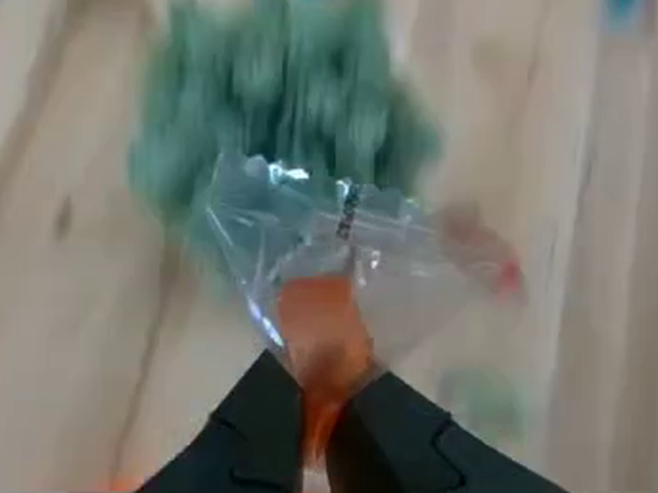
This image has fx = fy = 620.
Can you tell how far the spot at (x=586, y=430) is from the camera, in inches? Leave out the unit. 15.2
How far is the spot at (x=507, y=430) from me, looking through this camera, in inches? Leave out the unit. 14.7
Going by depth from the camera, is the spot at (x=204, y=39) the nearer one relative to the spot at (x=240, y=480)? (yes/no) no
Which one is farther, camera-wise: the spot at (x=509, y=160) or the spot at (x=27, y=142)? spot at (x=509, y=160)
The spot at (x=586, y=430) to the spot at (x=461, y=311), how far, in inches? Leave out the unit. 4.0
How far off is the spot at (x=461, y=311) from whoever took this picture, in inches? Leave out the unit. 15.2
